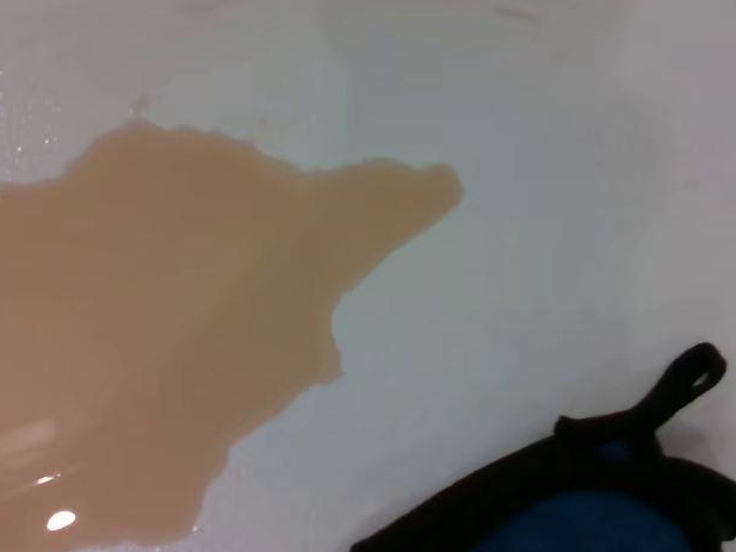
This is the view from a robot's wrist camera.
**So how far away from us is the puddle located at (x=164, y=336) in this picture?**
20.1 cm

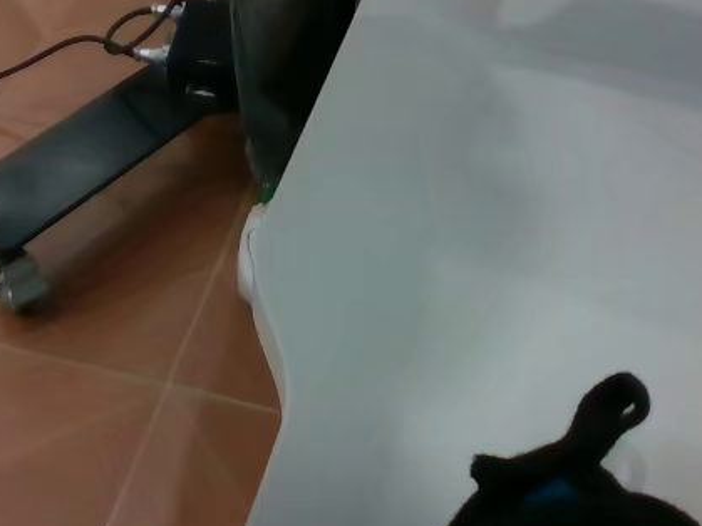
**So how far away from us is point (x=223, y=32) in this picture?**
138.5 cm

